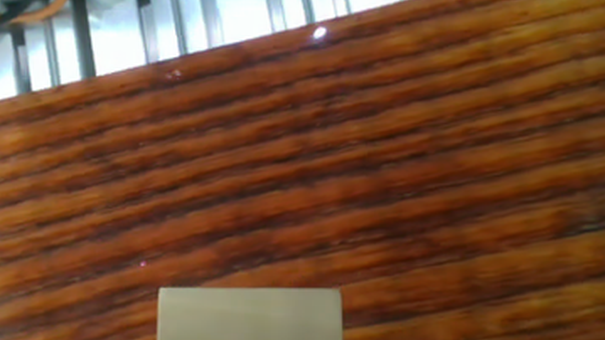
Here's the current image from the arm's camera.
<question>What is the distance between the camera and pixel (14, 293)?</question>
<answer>438 millimeters</answer>
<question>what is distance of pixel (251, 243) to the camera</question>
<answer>443 millimeters</answer>
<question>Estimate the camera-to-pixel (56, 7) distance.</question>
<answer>451 millimeters</answer>
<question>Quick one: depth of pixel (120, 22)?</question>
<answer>460 millimeters</answer>
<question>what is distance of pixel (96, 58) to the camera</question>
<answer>457 millimeters</answer>
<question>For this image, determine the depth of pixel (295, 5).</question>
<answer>461 millimeters</answer>
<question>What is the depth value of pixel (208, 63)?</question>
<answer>456 millimeters</answer>
